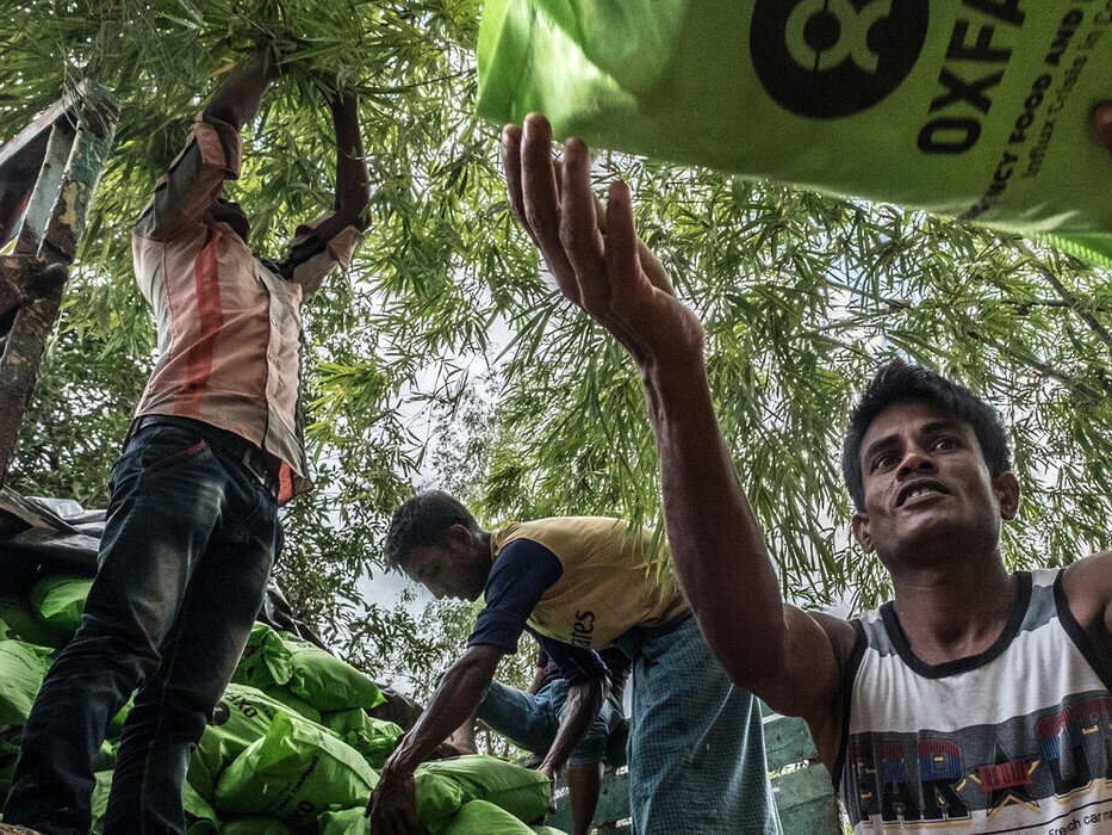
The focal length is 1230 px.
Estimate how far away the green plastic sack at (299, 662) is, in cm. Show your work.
Opposite edges: (245, 646), (385, 700)
Real size ≈ 31.5 cm
Size in the image = √((385 - 245)² + (700 - 646)²) = 150 px
Distance from the camera = focal length × real size / size in the image = 1230 × 31.5 / 150 = 258.3 cm
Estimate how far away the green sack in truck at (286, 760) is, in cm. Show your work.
Opposite edges: (219, 778), (378, 778)
Real size ≈ 27.1 cm
Size in the image = 378 - 219 = 159 px
Distance from the camera = focal length × real size / size in the image = 1230 × 27.1 / 159 = 209.6 cm
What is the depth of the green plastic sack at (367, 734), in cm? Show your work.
Opposite edges: (322, 714), (384, 763)
Real size ≈ 16.6 cm
Size in the image = √((384 - 322)² + (763 - 714)²) = 79 px
Distance from the camera = focal length × real size / size in the image = 1230 × 16.6 / 79 = 258.5 cm
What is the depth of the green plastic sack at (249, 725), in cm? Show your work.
Opposite edges: (205, 763), (300, 711)
Real size ≈ 19.3 cm
Size in the image = √((300 - 205)² + (763 - 711)²) = 108 px
Distance from the camera = focal length × real size / size in the image = 1230 × 19.3 / 108 = 219.8 cm
